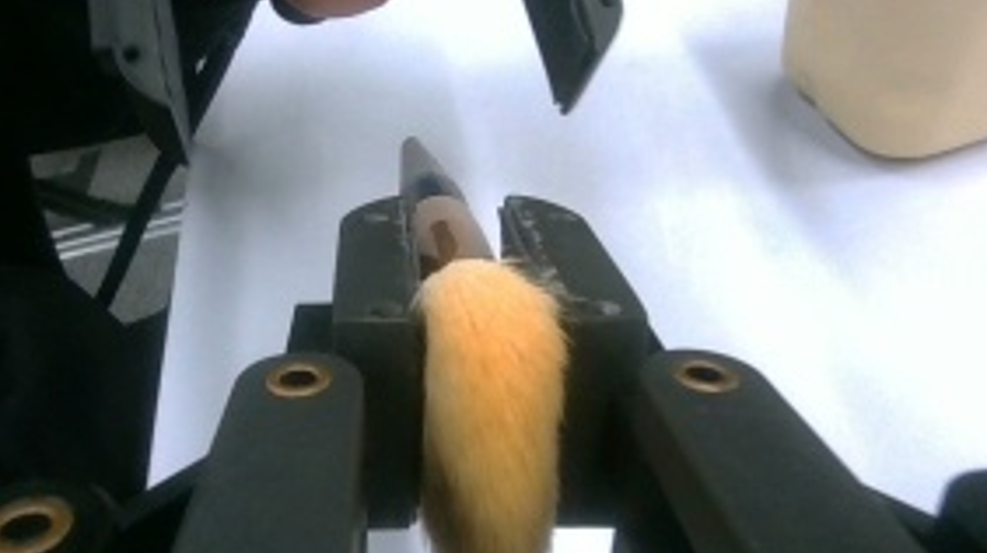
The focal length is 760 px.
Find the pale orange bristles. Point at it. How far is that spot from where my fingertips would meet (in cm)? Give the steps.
Where the fingertips would meet: pixel (461, 331), depth ≈ 11.2 cm
Pale orange bristles: pixel (491, 407), depth ≈ 7.2 cm
Ahead = object depth − fingertip depth = 7.2 − 11.2 = -4.0 cm
Right of the fingertips ≈ 0.0 cm
Down from the fingertips ≈ 0.5 cm
Total distance = √(ahead² + right² + down²) = √((-4.0)² + 0.0² + 0.5²) = 4.0 cm
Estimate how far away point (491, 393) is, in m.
0.07
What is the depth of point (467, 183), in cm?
32.7
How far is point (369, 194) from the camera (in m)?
0.34
